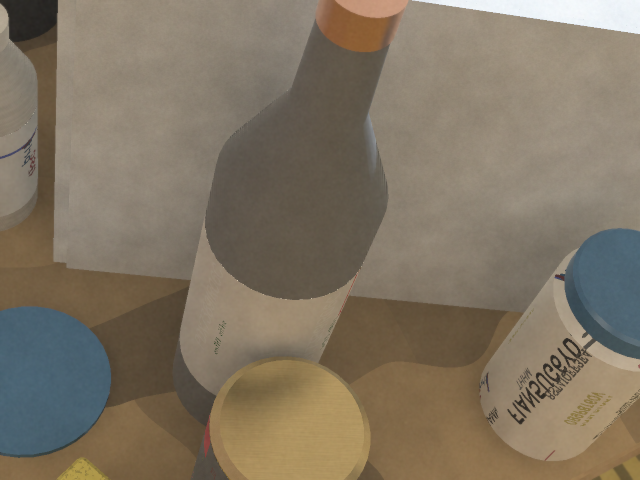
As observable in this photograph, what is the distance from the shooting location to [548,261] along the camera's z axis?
2.099 ft

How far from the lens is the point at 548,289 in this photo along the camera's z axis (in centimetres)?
56.0

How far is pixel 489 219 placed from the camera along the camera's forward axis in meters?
0.603

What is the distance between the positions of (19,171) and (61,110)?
0.306ft

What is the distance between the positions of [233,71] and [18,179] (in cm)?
17.5

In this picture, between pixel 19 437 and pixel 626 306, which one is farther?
pixel 19 437

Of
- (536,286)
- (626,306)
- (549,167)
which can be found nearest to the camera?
(626,306)

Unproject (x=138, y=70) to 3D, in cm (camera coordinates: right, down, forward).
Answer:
(-8.3, -7.7, 50.0)

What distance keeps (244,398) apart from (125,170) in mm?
142

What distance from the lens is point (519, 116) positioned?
53.1 cm

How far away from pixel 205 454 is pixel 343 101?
18.6 cm

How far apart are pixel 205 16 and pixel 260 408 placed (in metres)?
0.175

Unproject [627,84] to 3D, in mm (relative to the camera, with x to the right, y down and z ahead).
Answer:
(143, -73, 512)

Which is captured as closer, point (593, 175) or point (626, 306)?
point (626, 306)

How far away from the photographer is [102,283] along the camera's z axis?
25.12 inches

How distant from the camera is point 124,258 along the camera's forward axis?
631 millimetres

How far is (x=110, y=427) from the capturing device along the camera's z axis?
1.938 ft

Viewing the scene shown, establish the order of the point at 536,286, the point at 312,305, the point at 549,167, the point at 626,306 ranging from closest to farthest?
the point at 312,305 < the point at 626,306 < the point at 549,167 < the point at 536,286

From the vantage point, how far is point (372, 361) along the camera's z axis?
2.123 ft

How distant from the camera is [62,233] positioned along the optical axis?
2.018ft

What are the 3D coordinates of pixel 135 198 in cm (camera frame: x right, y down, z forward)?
(-9.8, -2.2, 58.2)

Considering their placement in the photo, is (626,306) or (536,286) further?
(536,286)

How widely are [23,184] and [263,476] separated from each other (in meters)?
0.244
